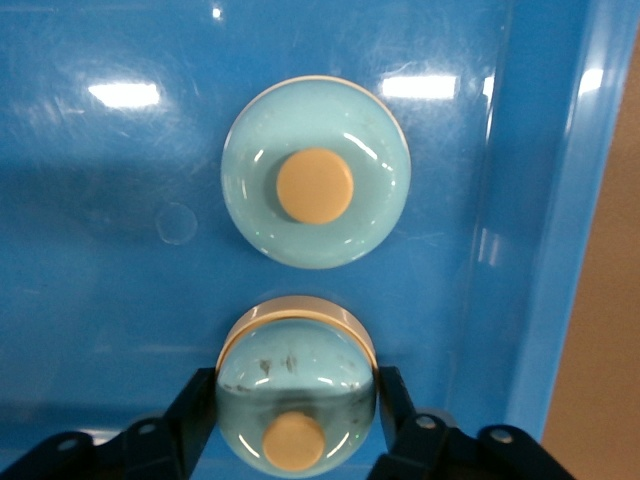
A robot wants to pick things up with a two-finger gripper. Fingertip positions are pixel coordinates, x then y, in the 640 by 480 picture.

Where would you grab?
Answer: [[197, 151], [434, 191]]

